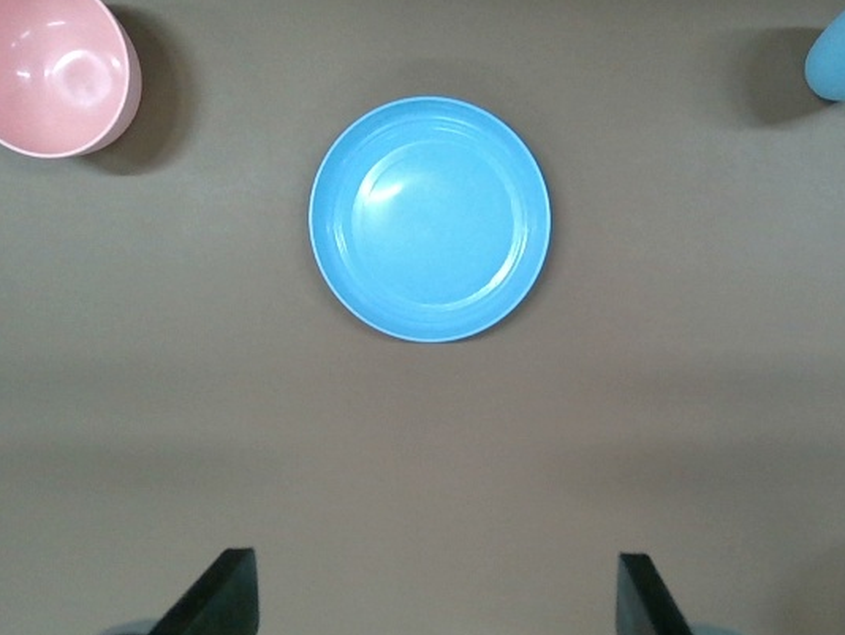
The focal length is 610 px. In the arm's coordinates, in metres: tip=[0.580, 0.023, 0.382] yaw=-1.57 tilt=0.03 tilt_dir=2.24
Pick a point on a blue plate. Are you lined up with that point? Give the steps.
Blue plate: at (432, 219)
Spot straight below the gripper: (476, 354)
Offset right in the image ≈ -0.035 m
Offset up in the image ≈ 0.118 m
Image right, in the arm's axes = (cos(yaw), sin(yaw)) = (cos(-1.57), sin(-1.57)) = (0.001, -1.000)
Image up, in the arm's axes = (-sin(yaw), cos(yaw)) = (1.000, 0.001)
Move = offset right × image right + offset up × image up = -0.035 × (0.001, -1.000) + 0.118 × (1.000, 0.001) = (0.118, 0.035) m
Target = tip + move = (0.580, 0.023) + (0.118, 0.035) = (0.698, 0.058) m
Length of the move = √(0.118² + 0.035²) = 0.123 m
Lined up (within 0.02 m)? 0.123 ≥ 0.02, so no
